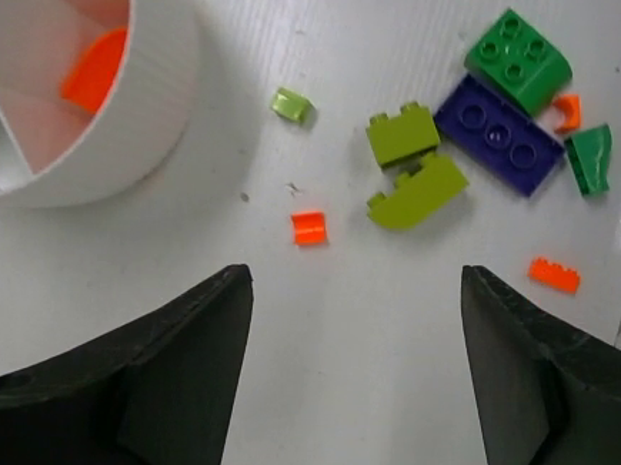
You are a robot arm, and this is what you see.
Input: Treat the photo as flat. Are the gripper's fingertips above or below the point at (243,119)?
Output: In the photo, the gripper's fingertips are below the point at (243,119).
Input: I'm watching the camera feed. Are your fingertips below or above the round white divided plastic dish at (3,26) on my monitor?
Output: In the frame, the fingertips are below the round white divided plastic dish at (3,26).
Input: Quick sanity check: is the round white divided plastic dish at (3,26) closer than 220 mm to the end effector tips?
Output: Yep.
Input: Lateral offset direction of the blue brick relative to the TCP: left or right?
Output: Hmm, right.
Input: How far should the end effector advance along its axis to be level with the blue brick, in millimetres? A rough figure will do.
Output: Approx. 130 mm.
